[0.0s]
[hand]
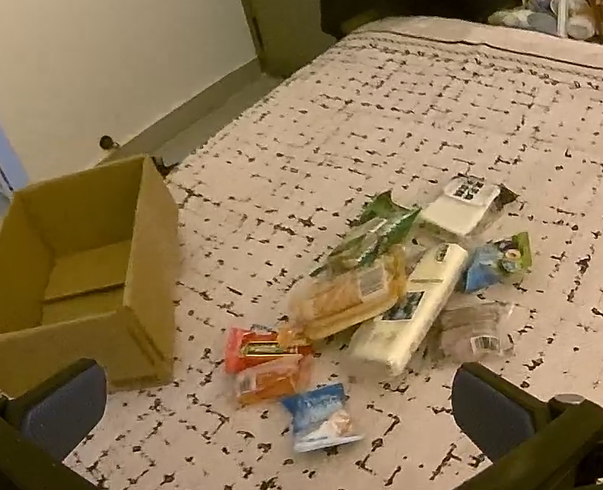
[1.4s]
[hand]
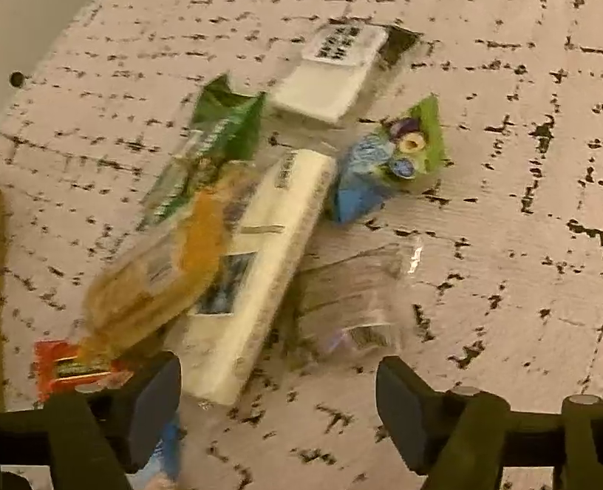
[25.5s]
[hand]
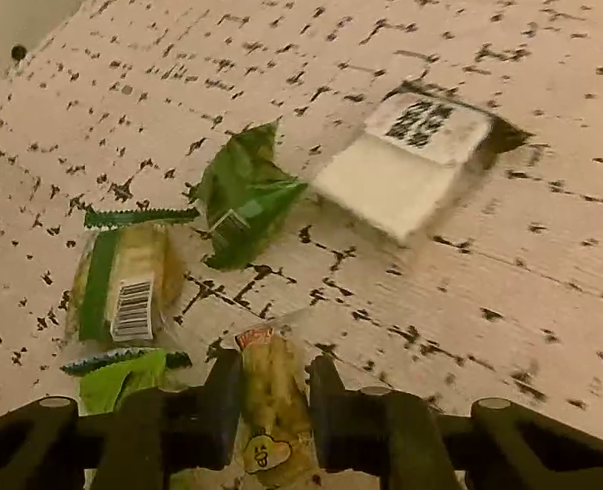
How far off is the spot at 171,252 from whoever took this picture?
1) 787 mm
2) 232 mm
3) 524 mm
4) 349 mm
2
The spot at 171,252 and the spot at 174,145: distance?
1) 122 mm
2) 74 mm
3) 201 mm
2
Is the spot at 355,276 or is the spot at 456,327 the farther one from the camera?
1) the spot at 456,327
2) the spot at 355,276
2
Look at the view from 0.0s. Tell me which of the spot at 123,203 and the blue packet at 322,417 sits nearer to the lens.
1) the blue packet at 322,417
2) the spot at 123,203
1
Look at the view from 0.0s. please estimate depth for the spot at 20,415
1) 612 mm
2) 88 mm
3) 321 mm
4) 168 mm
2
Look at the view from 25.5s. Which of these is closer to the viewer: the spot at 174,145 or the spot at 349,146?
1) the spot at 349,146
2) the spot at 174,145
1
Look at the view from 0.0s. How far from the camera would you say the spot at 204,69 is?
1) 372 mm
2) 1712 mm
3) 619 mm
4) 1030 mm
2
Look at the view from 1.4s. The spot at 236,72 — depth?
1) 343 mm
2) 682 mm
1
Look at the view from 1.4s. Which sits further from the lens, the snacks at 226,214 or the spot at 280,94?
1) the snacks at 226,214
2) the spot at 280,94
2
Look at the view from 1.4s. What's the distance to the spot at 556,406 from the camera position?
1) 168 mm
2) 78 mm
1
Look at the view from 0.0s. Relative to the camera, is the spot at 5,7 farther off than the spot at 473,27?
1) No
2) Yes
2
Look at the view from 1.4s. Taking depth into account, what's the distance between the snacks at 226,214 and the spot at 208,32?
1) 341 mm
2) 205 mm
2
